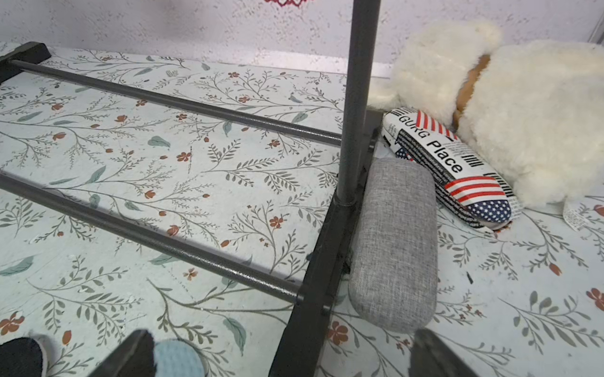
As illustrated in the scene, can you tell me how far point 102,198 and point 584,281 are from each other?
44.3 centimetres

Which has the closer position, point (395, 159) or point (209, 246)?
point (209, 246)

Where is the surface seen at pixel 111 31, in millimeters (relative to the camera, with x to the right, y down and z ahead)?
(-364, -280, 571)

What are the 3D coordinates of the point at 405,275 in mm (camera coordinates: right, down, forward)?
(72, 56, 235)

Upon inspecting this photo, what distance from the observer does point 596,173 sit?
0.282m

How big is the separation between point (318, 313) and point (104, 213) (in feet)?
0.707

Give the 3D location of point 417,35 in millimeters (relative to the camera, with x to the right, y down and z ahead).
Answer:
(139, -174, 386)

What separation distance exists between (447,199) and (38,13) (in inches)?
30.14

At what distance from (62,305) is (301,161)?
25.3 cm

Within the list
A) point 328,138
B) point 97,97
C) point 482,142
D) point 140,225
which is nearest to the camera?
point 140,225

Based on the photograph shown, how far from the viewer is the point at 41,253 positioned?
27.4 cm

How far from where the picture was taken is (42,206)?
310 millimetres

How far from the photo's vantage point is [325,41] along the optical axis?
0.535 meters

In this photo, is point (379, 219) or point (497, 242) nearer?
point (379, 219)

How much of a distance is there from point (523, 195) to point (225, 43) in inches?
19.48

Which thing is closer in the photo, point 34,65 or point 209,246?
point 209,246

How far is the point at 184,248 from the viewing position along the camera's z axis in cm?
26.3

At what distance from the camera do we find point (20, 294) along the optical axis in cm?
24.9

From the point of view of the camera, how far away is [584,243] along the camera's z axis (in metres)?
0.305

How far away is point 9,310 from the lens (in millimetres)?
241

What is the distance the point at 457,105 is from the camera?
36.1 centimetres

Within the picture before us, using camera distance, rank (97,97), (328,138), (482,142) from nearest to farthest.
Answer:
(482,142) < (328,138) < (97,97)

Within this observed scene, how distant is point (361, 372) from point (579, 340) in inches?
6.34
